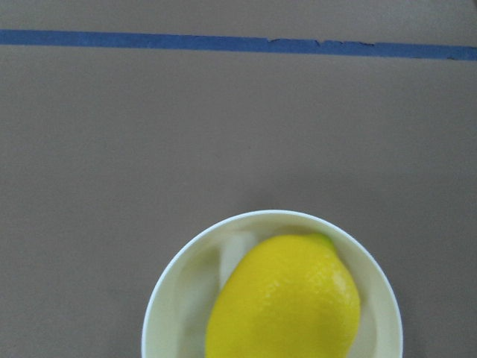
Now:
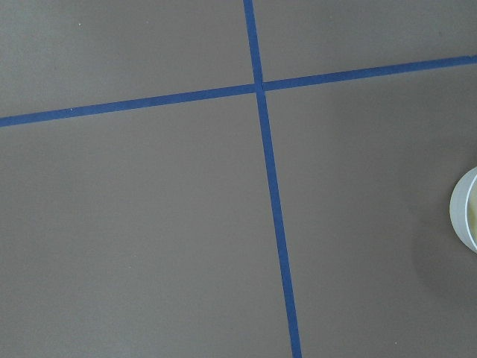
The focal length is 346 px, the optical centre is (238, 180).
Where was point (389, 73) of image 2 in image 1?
[121, 45]
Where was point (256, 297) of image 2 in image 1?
out of view
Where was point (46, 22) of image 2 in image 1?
out of view
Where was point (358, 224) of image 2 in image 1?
[10, 306]
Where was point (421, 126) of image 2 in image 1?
[160, 144]
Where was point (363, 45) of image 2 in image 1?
out of view
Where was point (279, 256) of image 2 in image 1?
out of view
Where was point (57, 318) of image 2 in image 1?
out of view
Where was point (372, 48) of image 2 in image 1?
[100, 0]
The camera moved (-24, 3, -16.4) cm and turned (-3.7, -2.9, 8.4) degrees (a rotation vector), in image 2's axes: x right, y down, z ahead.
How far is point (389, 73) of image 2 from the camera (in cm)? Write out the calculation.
In image 1: (121, 45)
Lens distortion: small
With the camera's turn undone = (121, 45) rotated by (3.7, 2.9, -8.4) degrees = (117, 39)
Disparity in x = 117 - 389 = -272 px
Pixels from centre = 117 - 238 = -121 px
Depth = (focal length * move right - pixels from centre * move ahead) / disparity = (346 * (-24) - (-121) * (-16.4)) / (-272) = (-8304 - 1984.4) / (-272) = -10288.4 / (-272) = 37.8 cm
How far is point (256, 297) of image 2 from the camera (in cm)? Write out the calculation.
In image 1: out of view, so can't triangulate
Depth by eye ~ 37.3 cm
